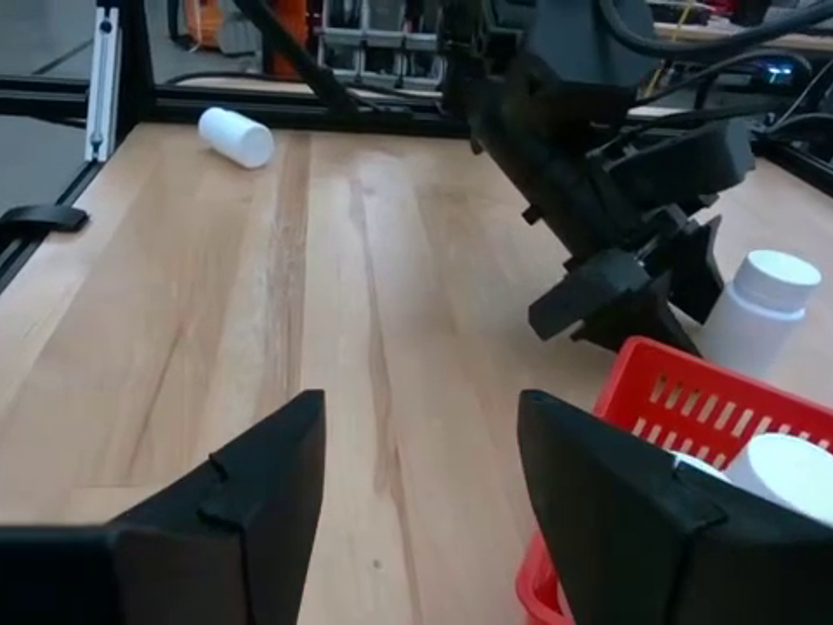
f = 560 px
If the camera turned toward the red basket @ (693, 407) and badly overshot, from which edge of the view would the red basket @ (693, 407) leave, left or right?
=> left
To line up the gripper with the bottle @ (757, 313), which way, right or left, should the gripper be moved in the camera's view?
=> right
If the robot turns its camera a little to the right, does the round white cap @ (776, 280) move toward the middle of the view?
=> yes
